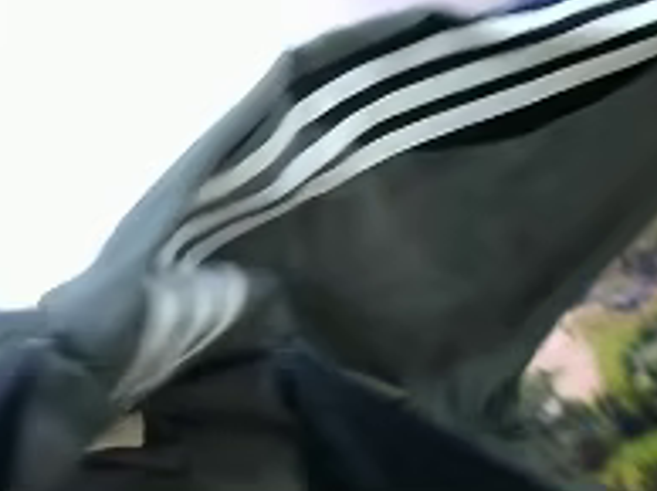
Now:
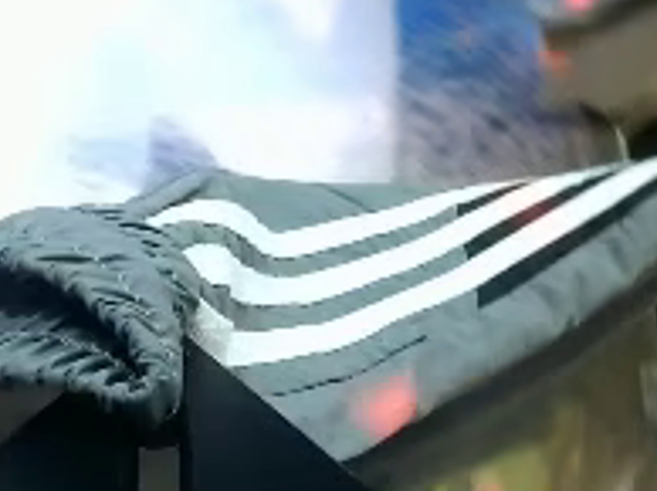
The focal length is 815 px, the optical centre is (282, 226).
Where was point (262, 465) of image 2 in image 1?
on the gripper
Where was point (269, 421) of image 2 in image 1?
on the gripper
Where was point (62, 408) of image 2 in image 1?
on the gripper
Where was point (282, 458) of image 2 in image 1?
on the gripper
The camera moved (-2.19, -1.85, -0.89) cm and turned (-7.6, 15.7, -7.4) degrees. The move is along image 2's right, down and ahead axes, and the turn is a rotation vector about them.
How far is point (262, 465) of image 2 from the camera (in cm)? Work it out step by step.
Same point in image 1: it moves with the camera, so can't triangulate
Estimated depth ≈ 10.7 cm
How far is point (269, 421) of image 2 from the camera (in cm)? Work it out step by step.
Same point in image 1: it moves with the camera, so can't triangulate
Estimated depth ≈ 12.2 cm
